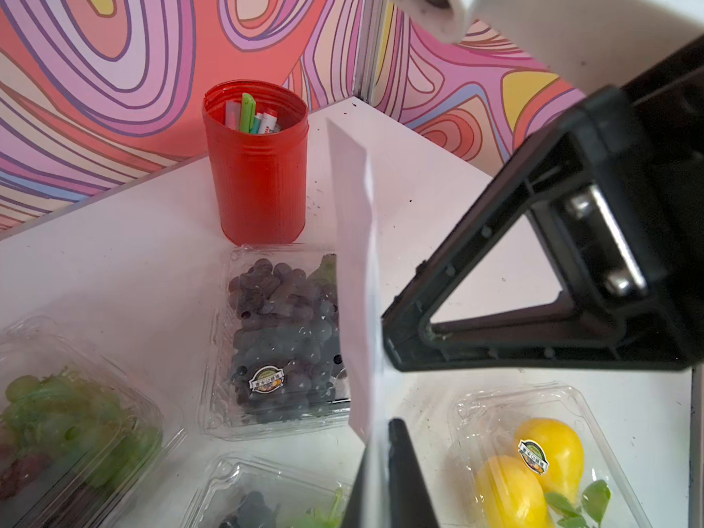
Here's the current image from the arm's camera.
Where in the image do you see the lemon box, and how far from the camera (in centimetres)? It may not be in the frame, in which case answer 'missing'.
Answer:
(x=543, y=470), 27.2 centimeters
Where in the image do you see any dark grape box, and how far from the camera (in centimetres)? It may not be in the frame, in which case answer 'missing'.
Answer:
(x=282, y=336), 29.6 centimeters
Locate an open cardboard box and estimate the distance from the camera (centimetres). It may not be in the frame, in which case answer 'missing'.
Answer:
missing
